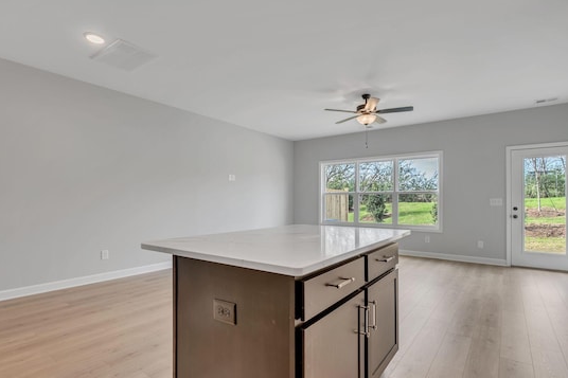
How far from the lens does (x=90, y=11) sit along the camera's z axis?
2395 mm

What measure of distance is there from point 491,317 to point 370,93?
2.97 meters

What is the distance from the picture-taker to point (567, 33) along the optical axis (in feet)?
9.10

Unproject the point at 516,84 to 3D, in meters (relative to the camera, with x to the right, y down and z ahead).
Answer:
(2.93, -1.32, 3.93)

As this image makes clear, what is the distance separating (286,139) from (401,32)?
4735 millimetres

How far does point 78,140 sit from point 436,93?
15.5 ft

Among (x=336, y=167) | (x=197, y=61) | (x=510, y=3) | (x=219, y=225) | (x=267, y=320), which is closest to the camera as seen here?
(x=267, y=320)

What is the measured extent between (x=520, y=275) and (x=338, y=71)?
390 centimetres

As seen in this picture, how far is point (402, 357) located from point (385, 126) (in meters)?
4.85

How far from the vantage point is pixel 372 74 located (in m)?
3.61

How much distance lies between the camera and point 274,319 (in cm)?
104

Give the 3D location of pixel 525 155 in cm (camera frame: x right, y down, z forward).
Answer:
(385, -54, 495)

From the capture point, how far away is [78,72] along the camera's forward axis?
353 centimetres

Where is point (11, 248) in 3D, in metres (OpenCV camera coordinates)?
(-2.94, 0.64, 3.18)

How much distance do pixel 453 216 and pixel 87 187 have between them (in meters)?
5.83

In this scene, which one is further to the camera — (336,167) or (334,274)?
(336,167)

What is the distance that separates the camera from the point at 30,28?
2623 mm

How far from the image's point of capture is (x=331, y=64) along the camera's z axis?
335 centimetres

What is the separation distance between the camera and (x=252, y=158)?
638 centimetres

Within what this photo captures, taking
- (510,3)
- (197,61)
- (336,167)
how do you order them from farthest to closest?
(336,167) → (197,61) → (510,3)

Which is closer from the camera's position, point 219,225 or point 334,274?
point 334,274

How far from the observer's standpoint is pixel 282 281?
1.03m
